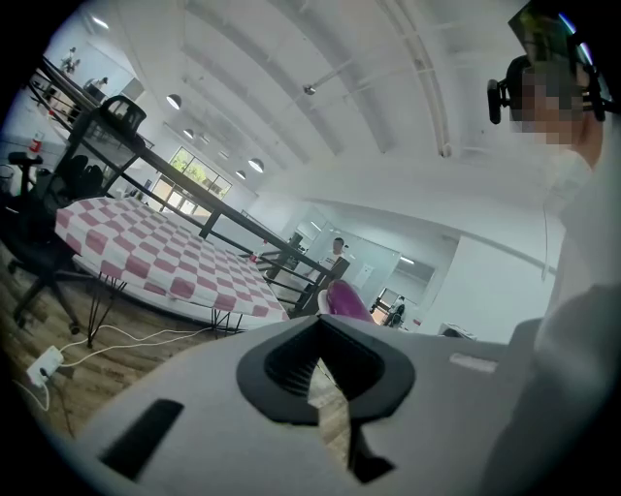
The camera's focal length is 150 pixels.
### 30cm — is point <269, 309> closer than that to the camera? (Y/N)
N.

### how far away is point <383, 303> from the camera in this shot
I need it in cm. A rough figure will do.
571

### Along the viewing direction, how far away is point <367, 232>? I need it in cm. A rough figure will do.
462

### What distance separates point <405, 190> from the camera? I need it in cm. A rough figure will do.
206

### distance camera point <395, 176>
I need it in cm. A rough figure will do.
230

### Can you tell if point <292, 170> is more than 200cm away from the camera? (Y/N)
Y.

